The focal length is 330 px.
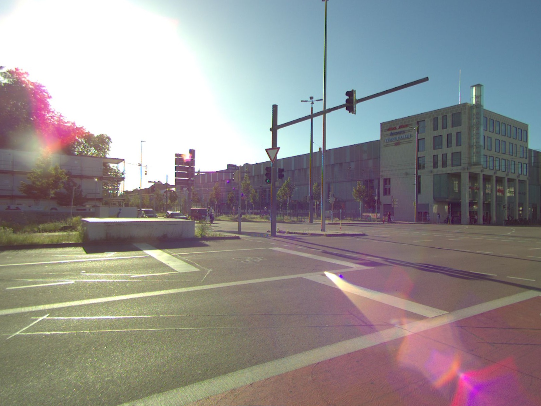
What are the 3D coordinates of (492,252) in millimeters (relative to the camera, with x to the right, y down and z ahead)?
(7422, 1589, 11470)

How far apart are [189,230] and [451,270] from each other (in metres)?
9.33

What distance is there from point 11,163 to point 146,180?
26.2 meters

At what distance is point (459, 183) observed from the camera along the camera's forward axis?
6194 cm

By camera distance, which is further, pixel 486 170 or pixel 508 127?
pixel 508 127

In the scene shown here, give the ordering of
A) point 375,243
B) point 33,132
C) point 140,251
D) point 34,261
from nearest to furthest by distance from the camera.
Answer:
point 34,261 < point 140,251 < point 375,243 < point 33,132

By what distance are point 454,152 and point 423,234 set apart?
5231cm

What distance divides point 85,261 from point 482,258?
1080 cm

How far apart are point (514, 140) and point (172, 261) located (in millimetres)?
86247

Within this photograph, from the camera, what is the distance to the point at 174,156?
106ft

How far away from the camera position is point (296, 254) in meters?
9.55

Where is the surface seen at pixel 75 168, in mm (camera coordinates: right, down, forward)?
(-26000, -4402, 43271)

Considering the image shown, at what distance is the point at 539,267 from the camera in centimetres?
860

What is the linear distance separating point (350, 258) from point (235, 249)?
11.2 feet

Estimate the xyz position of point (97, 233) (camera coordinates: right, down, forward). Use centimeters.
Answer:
(-614, 103, 1155)

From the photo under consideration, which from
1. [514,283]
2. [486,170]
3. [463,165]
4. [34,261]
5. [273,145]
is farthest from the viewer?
[486,170]

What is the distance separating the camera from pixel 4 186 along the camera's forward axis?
38.0m

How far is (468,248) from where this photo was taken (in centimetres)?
1244

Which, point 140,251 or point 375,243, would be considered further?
point 375,243

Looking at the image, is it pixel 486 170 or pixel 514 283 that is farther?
pixel 486 170

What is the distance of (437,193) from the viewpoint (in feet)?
213

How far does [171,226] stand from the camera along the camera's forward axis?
42.9 feet

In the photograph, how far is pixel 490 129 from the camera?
67.4 meters
